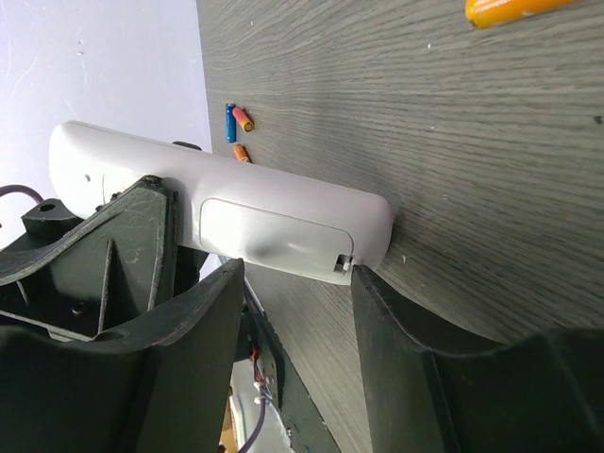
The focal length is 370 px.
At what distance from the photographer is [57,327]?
16.0cm

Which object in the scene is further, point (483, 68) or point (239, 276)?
point (239, 276)

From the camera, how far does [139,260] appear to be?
0.485 ft

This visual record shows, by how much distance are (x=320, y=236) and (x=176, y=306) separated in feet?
0.19

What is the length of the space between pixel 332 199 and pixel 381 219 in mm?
20

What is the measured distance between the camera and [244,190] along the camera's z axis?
137 millimetres

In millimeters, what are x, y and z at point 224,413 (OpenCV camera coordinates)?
(-25, 59, 114)

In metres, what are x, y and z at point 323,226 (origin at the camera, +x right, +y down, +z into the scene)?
(0.007, 0.000, 0.135)

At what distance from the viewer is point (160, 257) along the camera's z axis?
143 mm

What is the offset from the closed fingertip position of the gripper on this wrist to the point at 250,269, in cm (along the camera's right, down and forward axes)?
(-6.1, 3.4, 29.8)

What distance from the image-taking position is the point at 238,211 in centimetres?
13.6

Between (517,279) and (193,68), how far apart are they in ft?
1.97

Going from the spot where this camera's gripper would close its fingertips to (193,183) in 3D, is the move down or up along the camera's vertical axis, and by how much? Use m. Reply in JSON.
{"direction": "up", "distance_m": 0.034}

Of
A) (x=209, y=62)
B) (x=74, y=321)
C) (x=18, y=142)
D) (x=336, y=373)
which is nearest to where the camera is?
(x=74, y=321)

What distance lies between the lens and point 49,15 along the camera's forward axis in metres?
0.50

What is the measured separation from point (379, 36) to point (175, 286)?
14.7cm

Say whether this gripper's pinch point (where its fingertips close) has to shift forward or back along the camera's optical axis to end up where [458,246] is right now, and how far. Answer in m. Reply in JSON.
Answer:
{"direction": "back", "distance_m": 0.030}

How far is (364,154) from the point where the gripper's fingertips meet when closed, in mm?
60

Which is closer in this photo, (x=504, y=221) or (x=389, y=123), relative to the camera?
(x=504, y=221)

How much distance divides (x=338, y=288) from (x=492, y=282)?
11.3cm

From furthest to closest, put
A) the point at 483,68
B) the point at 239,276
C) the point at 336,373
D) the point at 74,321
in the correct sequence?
the point at 336,373 > the point at 74,321 > the point at 239,276 > the point at 483,68

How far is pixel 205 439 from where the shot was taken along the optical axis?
9.4 cm

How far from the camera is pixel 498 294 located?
0.11 m

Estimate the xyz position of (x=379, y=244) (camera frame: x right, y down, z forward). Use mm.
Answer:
(29, 7, 140)

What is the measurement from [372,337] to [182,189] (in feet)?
0.28

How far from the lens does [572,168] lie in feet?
0.27

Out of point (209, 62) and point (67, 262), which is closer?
point (67, 262)
